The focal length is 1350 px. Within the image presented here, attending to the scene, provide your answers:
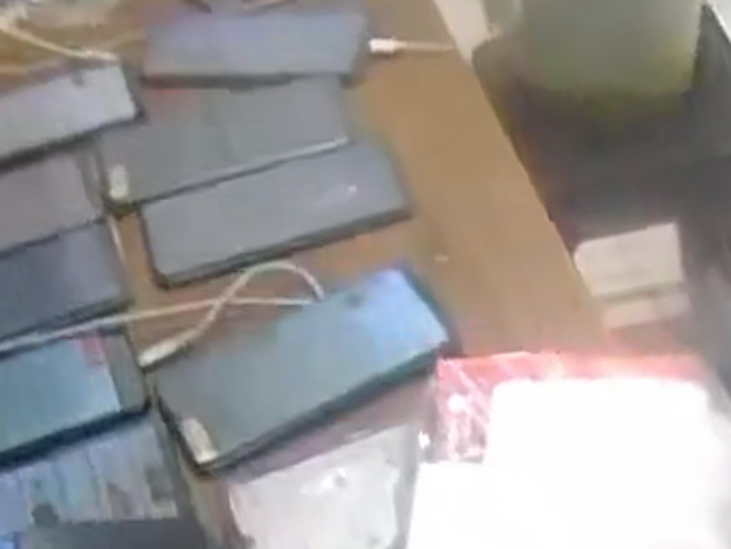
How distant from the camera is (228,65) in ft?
3.297

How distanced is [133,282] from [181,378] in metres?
0.080

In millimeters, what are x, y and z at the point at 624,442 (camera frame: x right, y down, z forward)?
(100, 65, 519)

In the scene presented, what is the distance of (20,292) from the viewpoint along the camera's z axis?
824mm

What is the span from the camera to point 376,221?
2.778ft

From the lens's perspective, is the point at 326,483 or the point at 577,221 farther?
the point at 577,221

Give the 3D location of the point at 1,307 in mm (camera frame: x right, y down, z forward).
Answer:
(-219, 20, 817)

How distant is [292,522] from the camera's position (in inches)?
25.88

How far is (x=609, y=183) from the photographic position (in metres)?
1.325

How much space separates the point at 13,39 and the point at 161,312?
354mm

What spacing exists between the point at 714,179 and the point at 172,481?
31.67 inches

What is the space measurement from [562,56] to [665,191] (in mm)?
169

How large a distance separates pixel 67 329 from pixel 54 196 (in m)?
0.140

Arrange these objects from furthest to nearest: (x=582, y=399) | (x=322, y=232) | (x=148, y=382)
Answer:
(x=322, y=232)
(x=148, y=382)
(x=582, y=399)

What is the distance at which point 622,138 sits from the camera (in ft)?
4.262

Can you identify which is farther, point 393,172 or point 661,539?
point 393,172

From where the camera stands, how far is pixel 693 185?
1.346 m

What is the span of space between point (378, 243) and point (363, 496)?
0.772 feet

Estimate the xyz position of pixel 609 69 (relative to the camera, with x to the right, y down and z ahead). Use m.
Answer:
(0.253, -0.212, 1.402)

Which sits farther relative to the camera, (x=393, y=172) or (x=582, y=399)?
(x=393, y=172)

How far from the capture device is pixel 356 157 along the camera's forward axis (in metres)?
0.883

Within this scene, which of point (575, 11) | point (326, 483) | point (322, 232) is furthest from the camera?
point (575, 11)

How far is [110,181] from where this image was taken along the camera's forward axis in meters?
0.893
